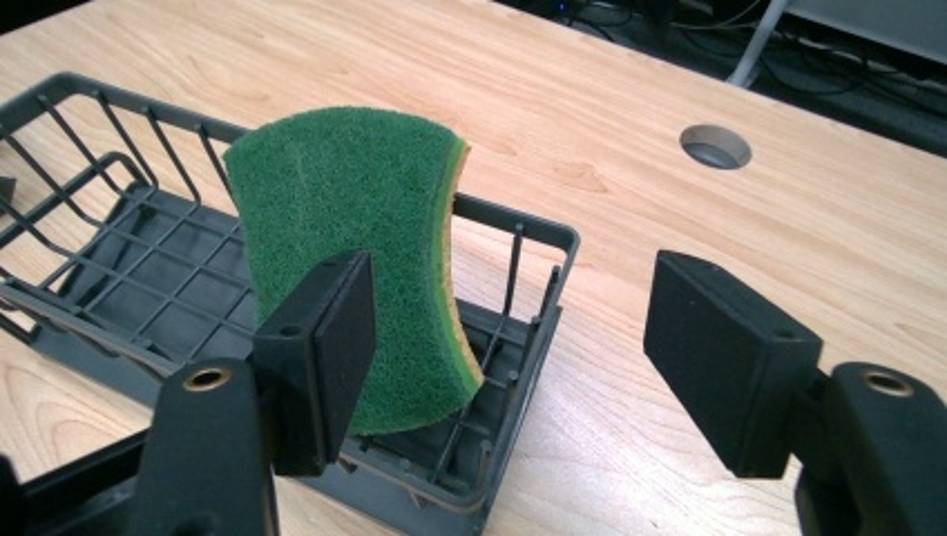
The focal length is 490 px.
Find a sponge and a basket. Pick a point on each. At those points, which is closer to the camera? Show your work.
Sponge: at (342, 173), depth ≈ 14.6 cm
Basket: at (126, 293), depth ≈ 22.3 cm
Depths: 14.6 < 22.3
Closer to the camera: sponge
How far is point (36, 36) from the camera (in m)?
0.406
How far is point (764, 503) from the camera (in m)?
0.208
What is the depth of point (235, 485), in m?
0.049
